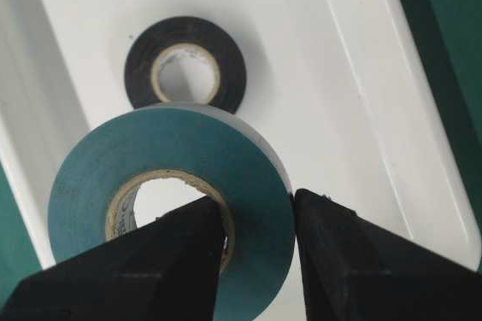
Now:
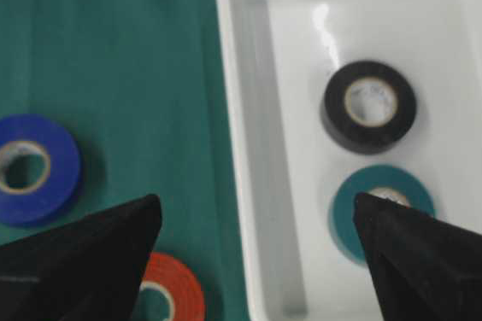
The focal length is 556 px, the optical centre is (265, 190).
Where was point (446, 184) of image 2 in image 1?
[303, 147]
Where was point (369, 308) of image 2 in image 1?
hidden
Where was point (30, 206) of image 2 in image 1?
out of view
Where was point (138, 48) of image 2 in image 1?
out of view
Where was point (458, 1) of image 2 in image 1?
out of view
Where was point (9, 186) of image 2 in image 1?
out of view
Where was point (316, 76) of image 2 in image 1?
[116, 46]
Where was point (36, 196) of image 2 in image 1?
out of view
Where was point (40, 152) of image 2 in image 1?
out of view
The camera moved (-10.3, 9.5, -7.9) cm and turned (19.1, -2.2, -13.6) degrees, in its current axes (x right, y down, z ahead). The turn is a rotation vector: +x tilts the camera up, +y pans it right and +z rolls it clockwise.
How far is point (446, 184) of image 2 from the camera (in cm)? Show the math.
In image 1: (303, 147)
Lens distortion: small
Without the rotation = (303, 147) rotated by (-19.1, 2.2, 13.6) degrees = (313, 347)
Shift in y = 347 − 184 = 163 px
Pixels from centre = 347 − 190 = 157 px
Depth = (focal length × move down − pixels from centre × move ahead) / shift = (556 × 9.5 − 157 × (-7.9)) / 163 = (5282 − (-1240.3)) / 163 = 6522.3 / 163 = 40.0 cm
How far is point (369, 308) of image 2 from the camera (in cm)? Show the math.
In image 1: hidden, so can't triangulate
Depth by eye ≈ 37.2 cm
